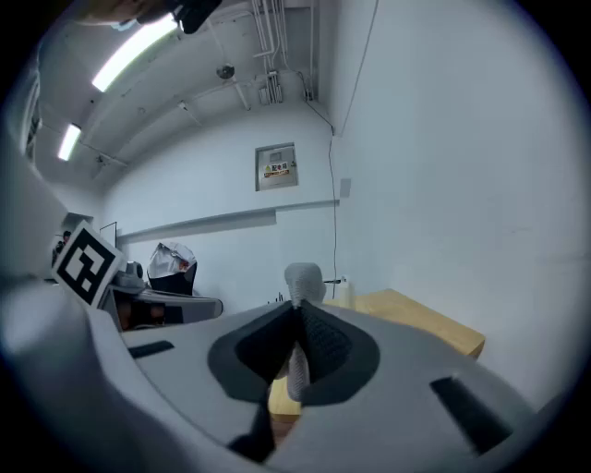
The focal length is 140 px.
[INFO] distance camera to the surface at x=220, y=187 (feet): 4.8
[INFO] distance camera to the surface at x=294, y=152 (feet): 4.8
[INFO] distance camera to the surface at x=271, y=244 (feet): 4.9
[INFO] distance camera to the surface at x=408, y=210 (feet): 1.7
